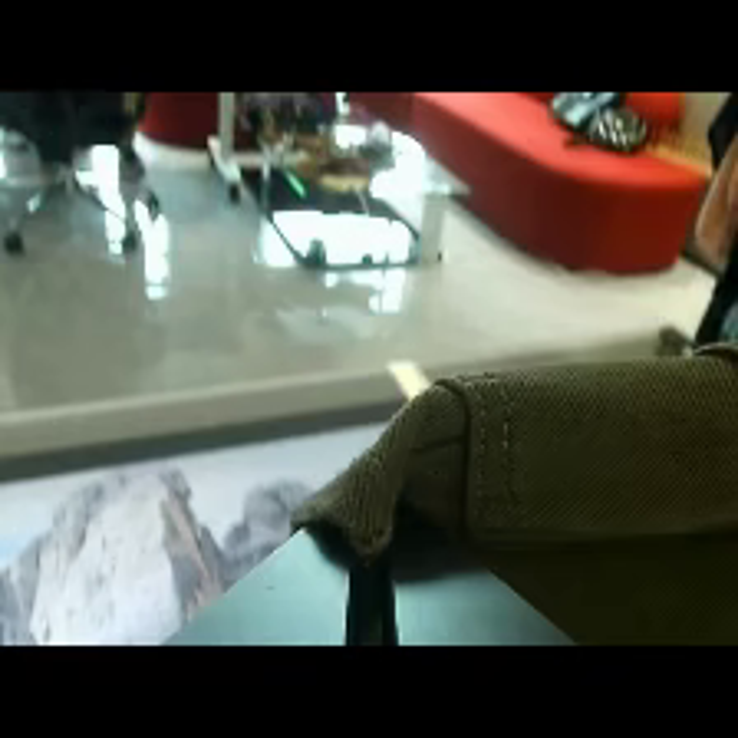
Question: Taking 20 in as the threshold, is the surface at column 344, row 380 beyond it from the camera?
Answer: yes

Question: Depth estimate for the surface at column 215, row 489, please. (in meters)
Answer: Roughly 0.876 m from the viewpoint.

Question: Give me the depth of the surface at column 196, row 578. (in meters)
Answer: Approximately 0.765 m.

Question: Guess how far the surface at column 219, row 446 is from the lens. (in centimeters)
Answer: It's roughly 93.9 cm from the lens.

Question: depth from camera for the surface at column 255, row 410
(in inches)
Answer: 39.7 in from the camera.

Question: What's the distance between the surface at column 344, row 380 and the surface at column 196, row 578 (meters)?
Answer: I get 0.378 m.

